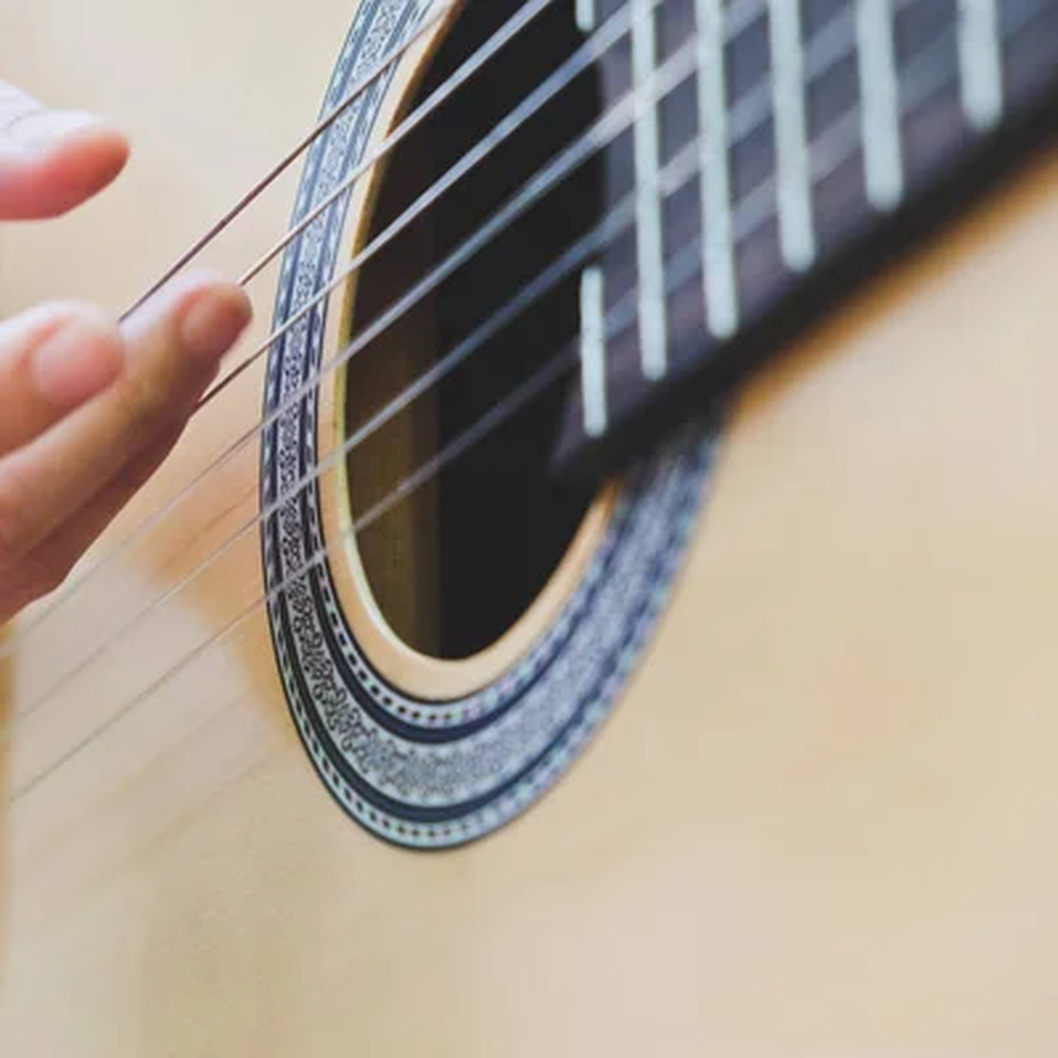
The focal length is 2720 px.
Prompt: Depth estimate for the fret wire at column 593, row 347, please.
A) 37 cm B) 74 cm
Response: A)

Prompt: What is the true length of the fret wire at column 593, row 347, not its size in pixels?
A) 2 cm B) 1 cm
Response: A)

